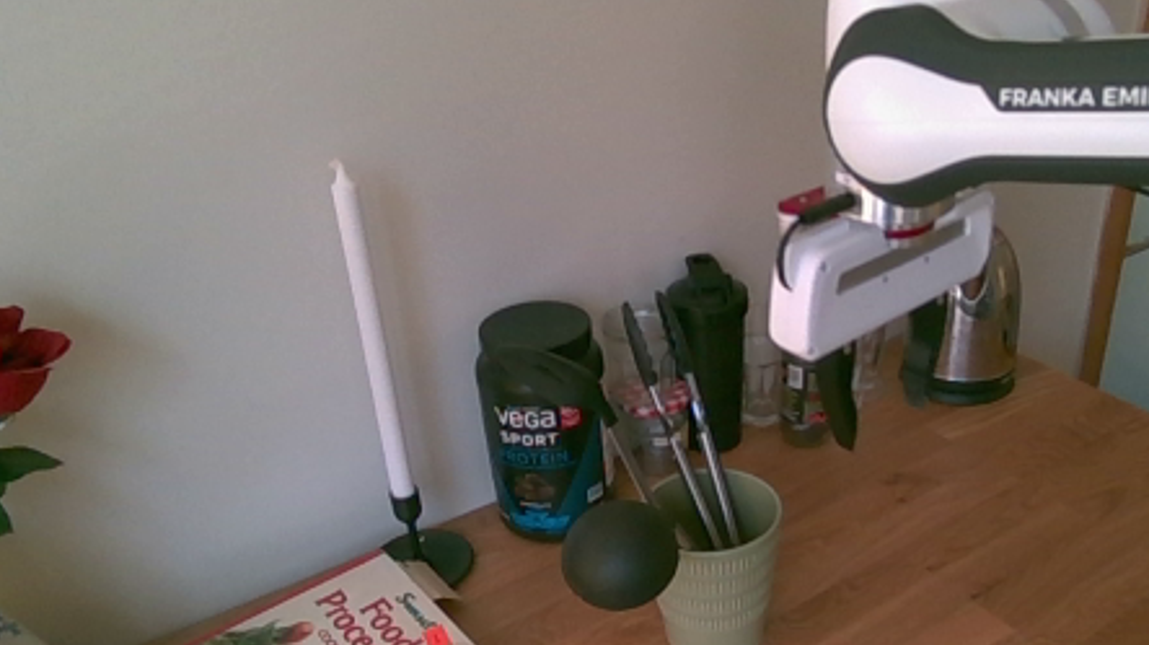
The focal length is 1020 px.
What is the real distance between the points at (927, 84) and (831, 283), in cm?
19.0
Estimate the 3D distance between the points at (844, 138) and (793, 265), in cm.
13.3
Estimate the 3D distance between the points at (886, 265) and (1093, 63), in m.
0.26
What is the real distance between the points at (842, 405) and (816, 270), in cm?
12.8
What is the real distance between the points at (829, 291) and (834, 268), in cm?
1.6
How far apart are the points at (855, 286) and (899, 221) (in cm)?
5.1
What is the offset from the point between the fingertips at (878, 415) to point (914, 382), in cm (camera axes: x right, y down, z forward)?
2.9, -2.6, 0.6
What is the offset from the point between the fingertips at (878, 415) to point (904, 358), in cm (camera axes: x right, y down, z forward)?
2.1, -4.4, 0.6
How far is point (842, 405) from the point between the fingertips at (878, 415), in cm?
5.9
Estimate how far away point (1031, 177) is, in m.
0.47
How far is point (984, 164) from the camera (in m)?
0.48
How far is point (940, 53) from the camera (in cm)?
48.0
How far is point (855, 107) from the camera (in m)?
0.51
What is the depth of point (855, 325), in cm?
68.9
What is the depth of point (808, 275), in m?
0.64
